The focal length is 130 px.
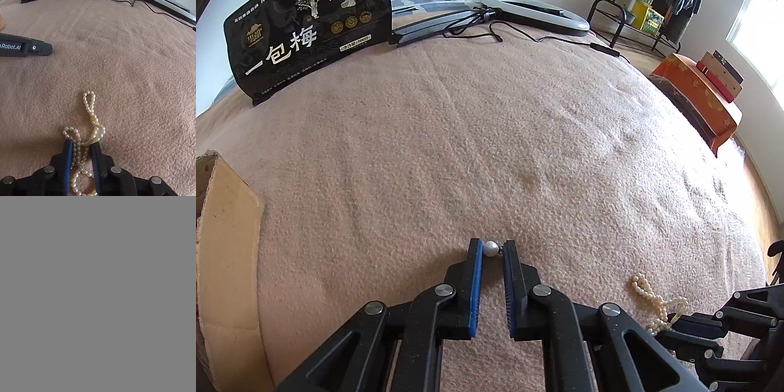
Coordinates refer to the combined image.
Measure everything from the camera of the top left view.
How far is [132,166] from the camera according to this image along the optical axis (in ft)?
0.364

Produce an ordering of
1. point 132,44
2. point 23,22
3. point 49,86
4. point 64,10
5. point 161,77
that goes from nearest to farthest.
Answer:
1. point 49,86
2. point 161,77
3. point 132,44
4. point 23,22
5. point 64,10

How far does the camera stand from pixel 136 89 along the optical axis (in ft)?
0.507

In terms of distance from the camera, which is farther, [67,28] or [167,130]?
[67,28]

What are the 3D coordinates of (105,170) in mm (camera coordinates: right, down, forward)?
(6, 45, 76)

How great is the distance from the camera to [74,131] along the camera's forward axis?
0.122 m

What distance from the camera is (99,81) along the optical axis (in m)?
0.155

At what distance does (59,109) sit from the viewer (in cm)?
13.4

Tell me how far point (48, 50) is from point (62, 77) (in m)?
0.053

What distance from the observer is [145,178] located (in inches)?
4.14

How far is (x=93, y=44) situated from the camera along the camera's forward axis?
19.1 centimetres

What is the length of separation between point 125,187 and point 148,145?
72mm

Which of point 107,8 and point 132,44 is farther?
point 107,8

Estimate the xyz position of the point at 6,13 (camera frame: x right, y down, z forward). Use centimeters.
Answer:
(-26.9, -27.5, 28.4)

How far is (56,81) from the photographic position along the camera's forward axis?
15.1 centimetres

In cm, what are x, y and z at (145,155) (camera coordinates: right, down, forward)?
(4.8, 5.4, 11.7)

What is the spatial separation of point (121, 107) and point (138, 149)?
1.82 inches

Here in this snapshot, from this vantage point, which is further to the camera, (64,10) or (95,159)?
(64,10)

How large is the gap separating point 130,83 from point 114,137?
6.9cm

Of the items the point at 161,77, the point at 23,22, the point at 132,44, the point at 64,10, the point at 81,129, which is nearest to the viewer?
the point at 81,129

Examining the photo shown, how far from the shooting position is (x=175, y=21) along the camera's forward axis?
0.305 meters

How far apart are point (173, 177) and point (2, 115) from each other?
201 mm

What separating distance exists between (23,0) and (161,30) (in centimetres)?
44.2
